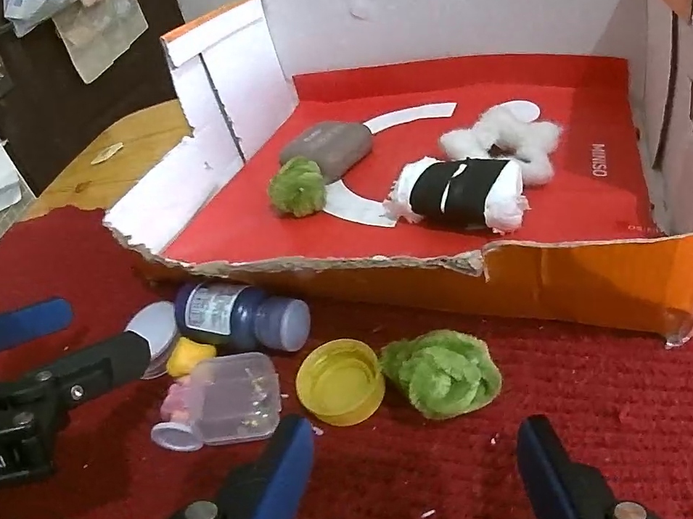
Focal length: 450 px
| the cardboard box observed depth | 5.2 inches. |
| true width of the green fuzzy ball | 1.1 inches. |
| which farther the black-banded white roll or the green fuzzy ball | The black-banded white roll. |
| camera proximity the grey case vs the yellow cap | The yellow cap. |
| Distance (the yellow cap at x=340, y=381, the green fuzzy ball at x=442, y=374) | 1.8 inches. |
